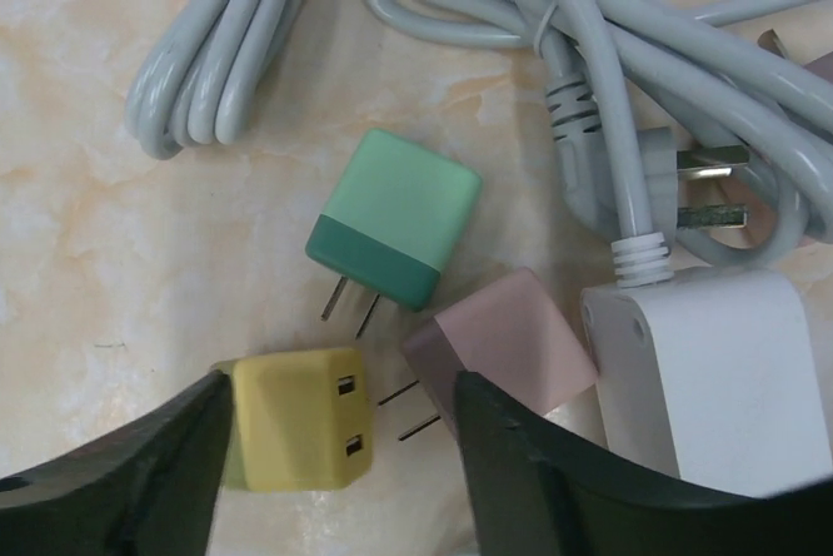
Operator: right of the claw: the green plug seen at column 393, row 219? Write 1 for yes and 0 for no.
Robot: 1
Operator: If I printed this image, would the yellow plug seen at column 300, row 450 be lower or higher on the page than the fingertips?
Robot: lower
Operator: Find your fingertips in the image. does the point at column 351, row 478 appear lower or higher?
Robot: lower
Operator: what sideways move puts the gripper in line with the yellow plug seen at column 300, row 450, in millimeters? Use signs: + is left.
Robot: 14
